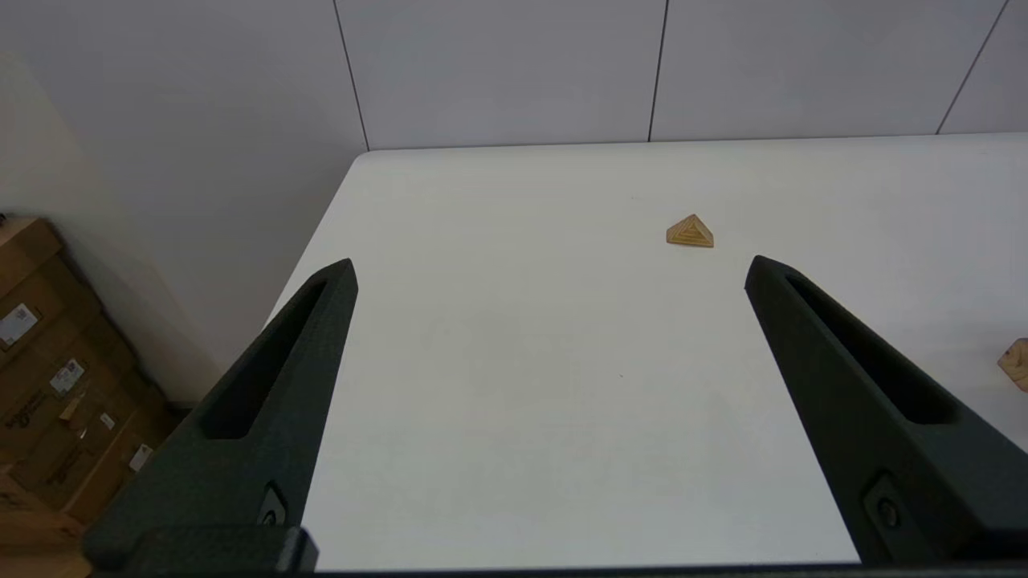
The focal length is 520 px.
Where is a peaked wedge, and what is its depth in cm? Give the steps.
Location: (691, 233)
Edges: (669, 228), (711, 232)
Span in the image = √((711 - 669)² + (232 - 228)²) = 42 px
Actual span ≈ 4.2 cm
Depth = focal length · actual span / span in the image = 520 · 4.2 / 42 = 52.0 cm
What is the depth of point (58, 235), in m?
0.884
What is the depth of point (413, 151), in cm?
71.6
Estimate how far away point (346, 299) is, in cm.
10.8
